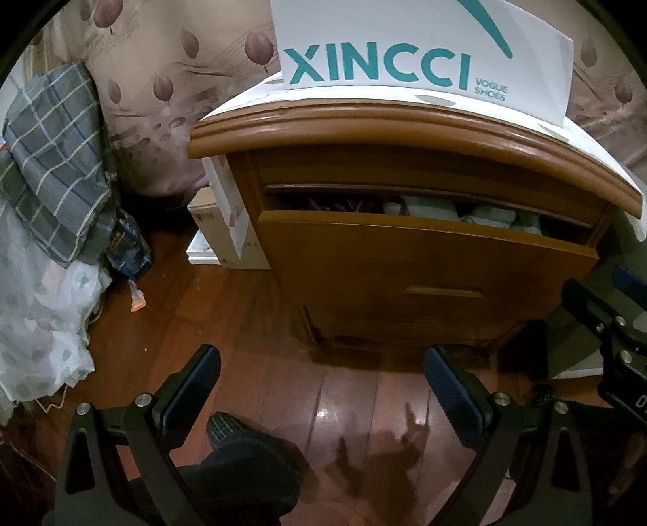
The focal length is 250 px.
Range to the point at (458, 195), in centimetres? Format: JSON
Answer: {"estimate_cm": 17.5}
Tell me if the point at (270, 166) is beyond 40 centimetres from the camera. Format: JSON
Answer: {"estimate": false}
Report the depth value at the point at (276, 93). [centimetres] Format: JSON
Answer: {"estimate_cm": 16.3}
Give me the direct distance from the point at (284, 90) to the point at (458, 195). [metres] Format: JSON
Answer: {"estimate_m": 0.171}
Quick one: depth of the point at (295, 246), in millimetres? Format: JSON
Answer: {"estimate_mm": 231}
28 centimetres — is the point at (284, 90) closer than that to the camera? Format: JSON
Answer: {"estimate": true}
